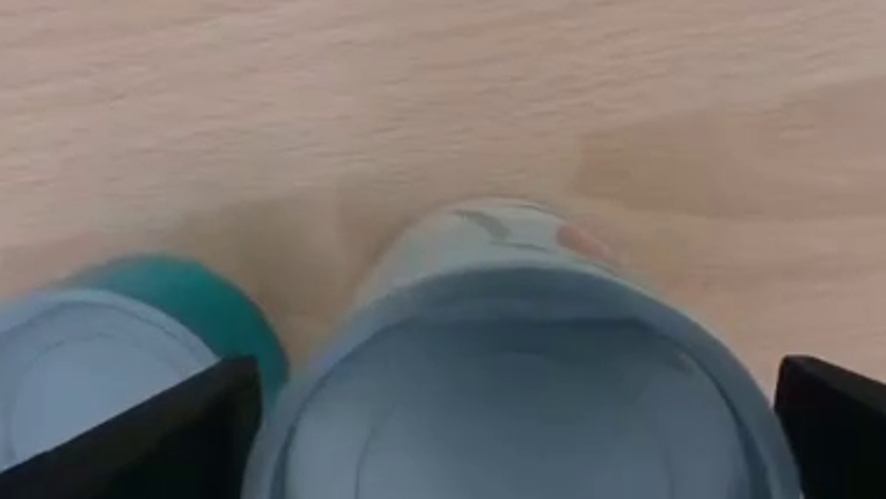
### Camera frame question: should the TCP go up or down to point at the shorter teal can? Reply in plain English.
Down, in the camera frame.

### The shorter teal can, left or right of the fingertips, and how much? Reply in plain English.
8 cm to the left or so.

### How far is the shorter teal can beyond where the jaws currently end, along the gripper axis? Reply in plain English.
About 3 cm.

